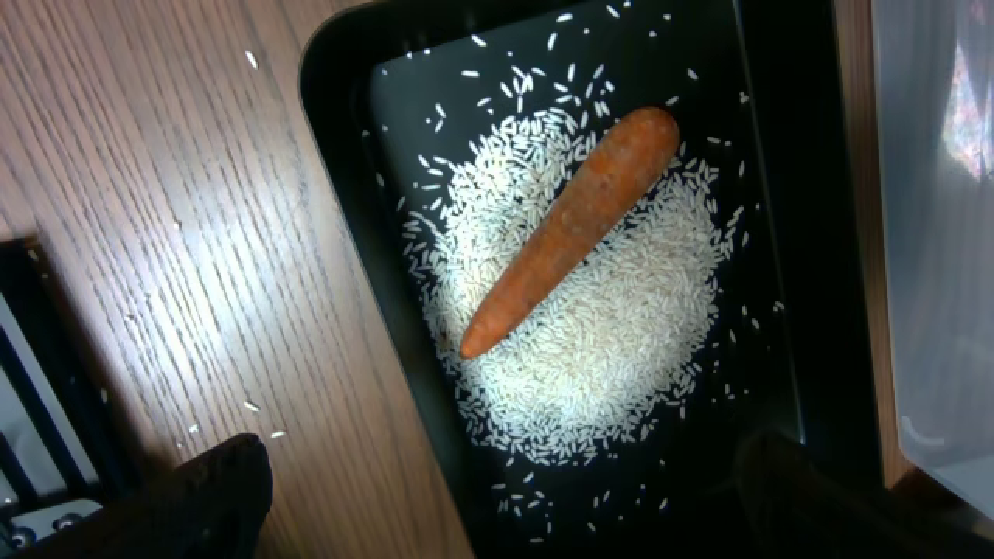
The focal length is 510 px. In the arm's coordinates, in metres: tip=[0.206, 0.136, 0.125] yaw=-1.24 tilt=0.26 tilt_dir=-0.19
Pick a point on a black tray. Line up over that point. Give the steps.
Black tray: at (802, 371)
Going straight down, the gripper lands at: (459, 286)
Error right in the image ≈ 0.170 m
Error up in the image ≈ -0.046 m
Image right, in the arm's axes = (cos(yaw), sin(yaw)) = (cos(-1.24), sin(-1.24)) = (0.325, -0.946)
Image up, in the arm's axes = (-sin(yaw), cos(yaw)) = (0.946, 0.325)
Move = error right × image right + error up × image up = 0.170 × (0.325, -0.946) + (-0.046) × (0.946, 0.325) = (0.012, -0.176) m
Goal = tip + move = (0.206, 0.136) + (0.012, -0.176) = (0.218, -0.040) m
Length of the move = √(0.012² + (-0.176)²) = 0.176 m
Lined up to begin with (within 0.02 m)? 0.176 ≥ 0.02, so no
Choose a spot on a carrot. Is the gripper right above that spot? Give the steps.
Carrot: at (623, 168)
Going straight down, the gripper lands at: (459, 286)
Error right in the image ≈ 0.062 m
Error up in the image ≈ 0.053 m
Image right, in the arm's axes = (cos(yaw), sin(yaw)) = (cos(-1.24), sin(-1.24)) = (0.325, -0.946)
Image up, in the arm's axes = (-sin(yaw), cos(yaw)) = (0.946, 0.325)
Move = error right × image right + error up × image up = 0.062 × (0.325, -0.946) + 0.053 × (0.946, 0.325) = (0.070, -0.041) m
Goal = tip + move = (0.206, 0.136) + (0.070, -0.041) = (0.276, 0.095) m
Length of the move = √(0.070² + (-0.041)²) = 0.081 m
Lined up (within 0.02 m)? 0.081 ≥ 0.02, so no
